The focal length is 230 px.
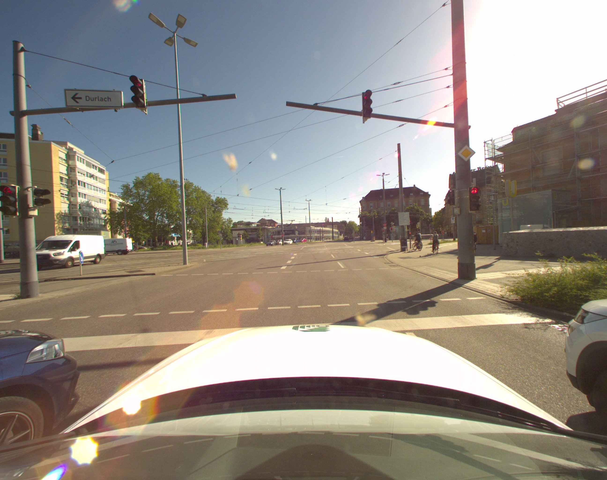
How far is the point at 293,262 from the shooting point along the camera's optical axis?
15.5 meters

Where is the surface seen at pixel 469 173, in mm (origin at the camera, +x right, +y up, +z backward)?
(5612, 2238, -7877)

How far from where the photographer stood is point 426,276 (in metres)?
8.74

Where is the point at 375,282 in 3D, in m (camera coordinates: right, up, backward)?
(2.32, -1.48, -7.79)

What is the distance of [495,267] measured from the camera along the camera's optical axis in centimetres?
962

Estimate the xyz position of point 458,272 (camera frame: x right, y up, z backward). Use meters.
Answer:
(5.41, -1.18, -8.13)

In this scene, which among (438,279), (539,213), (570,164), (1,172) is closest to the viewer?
(438,279)

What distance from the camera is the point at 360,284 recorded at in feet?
24.7

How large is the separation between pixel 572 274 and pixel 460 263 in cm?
317

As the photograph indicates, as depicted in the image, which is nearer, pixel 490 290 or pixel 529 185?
pixel 490 290

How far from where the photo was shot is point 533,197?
17.7 metres

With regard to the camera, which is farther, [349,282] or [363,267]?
[363,267]

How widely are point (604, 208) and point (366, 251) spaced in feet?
67.2

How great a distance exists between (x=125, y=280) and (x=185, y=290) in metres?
3.94

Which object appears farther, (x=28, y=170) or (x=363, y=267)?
(x=363, y=267)

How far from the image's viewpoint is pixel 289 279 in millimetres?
8846

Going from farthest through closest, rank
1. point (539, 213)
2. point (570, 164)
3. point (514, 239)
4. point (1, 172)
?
point (1, 172) → point (570, 164) → point (539, 213) → point (514, 239)

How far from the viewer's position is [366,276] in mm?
9187

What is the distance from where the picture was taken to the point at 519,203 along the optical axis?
18539mm

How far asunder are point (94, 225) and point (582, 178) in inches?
3394

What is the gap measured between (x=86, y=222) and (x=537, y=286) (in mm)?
75231

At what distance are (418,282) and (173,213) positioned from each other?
2462 inches

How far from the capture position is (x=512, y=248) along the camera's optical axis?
42.1 feet
